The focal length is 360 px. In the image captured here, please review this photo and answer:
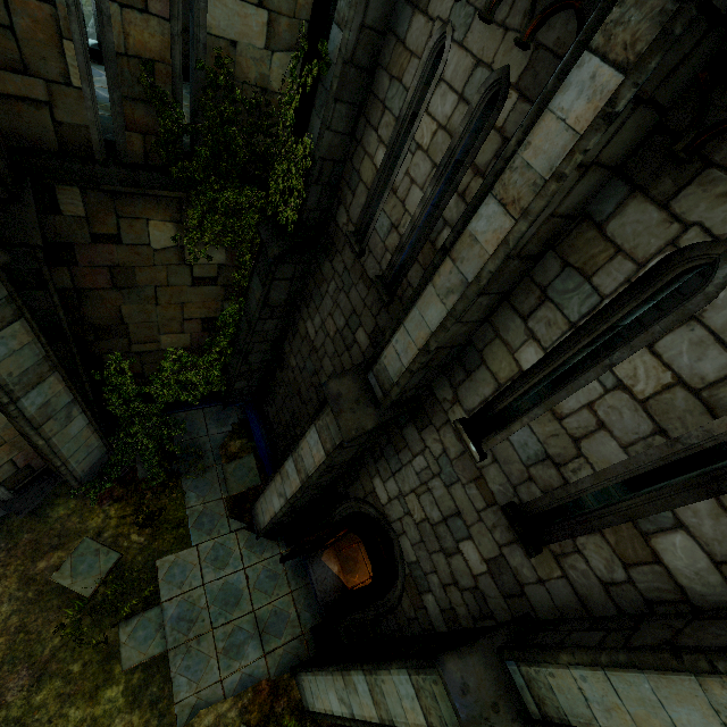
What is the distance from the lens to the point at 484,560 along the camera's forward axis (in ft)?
13.1

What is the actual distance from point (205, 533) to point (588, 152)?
8971 millimetres

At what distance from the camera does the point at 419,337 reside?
148 inches

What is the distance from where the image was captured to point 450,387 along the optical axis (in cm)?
414

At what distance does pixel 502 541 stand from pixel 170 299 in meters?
6.90

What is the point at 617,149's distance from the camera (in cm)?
228

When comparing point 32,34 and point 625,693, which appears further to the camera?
point 32,34

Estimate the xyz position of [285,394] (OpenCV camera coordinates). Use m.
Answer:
(-1.77, 0.71, 8.28)

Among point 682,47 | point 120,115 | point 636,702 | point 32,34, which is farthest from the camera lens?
point 120,115

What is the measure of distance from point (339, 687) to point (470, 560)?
11.1ft

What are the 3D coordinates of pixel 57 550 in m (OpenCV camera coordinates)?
(-5.96, 3.64, 7.08)

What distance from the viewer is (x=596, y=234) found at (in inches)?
104

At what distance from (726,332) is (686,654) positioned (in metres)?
1.88

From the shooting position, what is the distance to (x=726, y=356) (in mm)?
2145

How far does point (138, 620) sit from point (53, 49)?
8759 millimetres

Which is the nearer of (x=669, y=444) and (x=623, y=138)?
(x=623, y=138)

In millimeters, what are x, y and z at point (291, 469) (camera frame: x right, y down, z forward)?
(-1267, 1865, 6383)

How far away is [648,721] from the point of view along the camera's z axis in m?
2.34

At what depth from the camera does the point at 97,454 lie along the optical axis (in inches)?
300

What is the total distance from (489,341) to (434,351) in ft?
1.76

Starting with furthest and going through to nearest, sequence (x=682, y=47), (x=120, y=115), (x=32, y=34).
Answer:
(x=120, y=115), (x=32, y=34), (x=682, y=47)

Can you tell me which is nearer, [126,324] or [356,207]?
[356,207]

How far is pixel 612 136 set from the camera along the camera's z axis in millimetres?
2180
